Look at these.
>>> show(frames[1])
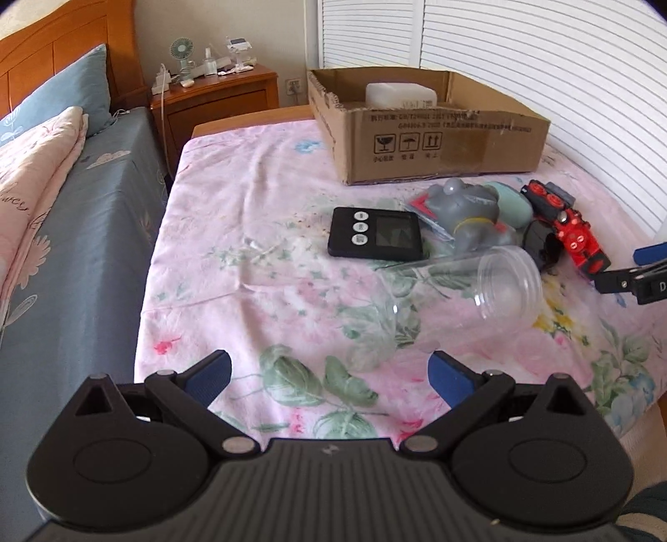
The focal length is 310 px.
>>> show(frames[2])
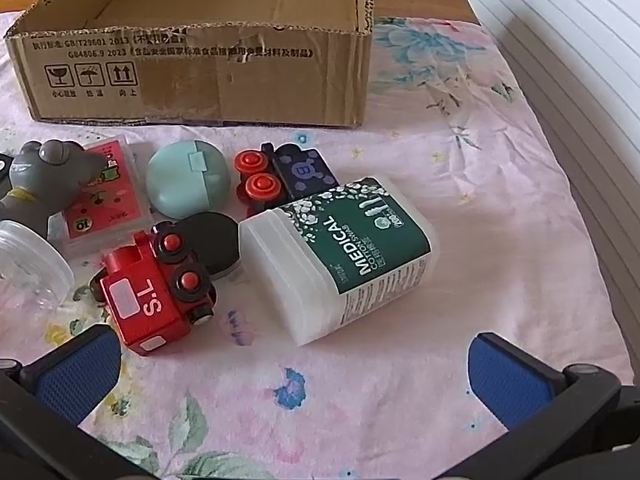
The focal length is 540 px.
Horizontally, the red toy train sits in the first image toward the right.
